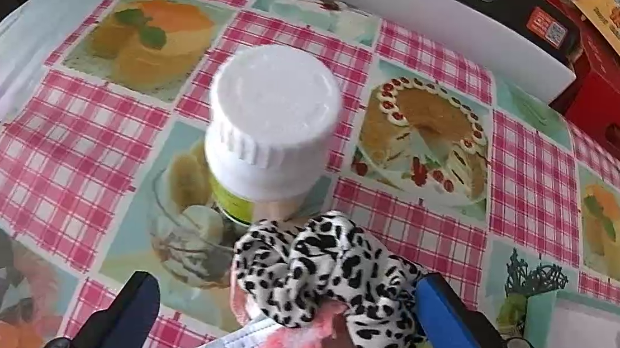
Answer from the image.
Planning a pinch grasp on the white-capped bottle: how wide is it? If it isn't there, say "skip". About 4.6 centimetres
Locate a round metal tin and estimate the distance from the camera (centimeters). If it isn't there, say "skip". skip
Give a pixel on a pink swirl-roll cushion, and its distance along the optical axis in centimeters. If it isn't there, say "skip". skip
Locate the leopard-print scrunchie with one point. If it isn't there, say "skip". (331, 273)
